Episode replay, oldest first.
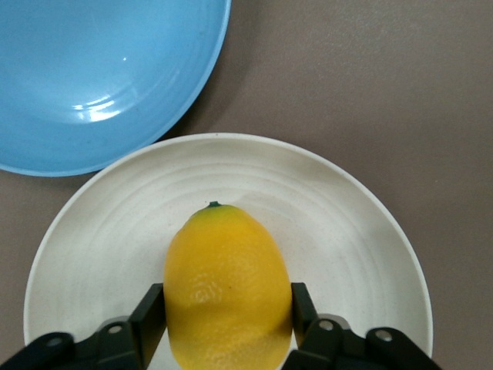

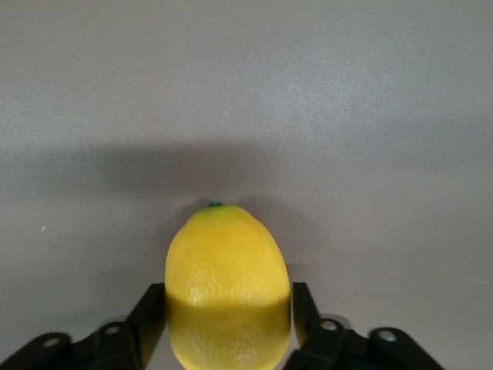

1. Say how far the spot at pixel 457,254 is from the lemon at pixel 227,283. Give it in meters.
0.147 m.
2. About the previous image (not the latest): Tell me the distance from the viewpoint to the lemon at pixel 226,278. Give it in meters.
0.124 m.
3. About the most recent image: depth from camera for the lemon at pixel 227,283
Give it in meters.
0.120 m.
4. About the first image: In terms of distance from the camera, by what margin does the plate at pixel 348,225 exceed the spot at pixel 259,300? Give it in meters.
0.034 m.
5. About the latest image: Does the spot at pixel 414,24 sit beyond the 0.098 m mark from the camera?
Yes.
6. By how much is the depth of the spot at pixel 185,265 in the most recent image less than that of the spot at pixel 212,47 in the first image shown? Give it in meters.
0.020 m.
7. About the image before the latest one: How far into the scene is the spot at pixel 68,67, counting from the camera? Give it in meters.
0.171 m.
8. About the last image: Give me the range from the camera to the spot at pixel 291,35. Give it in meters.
0.155 m.
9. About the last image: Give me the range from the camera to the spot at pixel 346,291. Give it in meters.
0.182 m.
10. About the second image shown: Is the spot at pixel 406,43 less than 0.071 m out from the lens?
No.
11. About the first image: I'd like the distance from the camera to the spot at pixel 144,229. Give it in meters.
0.169 m.
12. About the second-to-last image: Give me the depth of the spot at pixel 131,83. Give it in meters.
0.170 m.
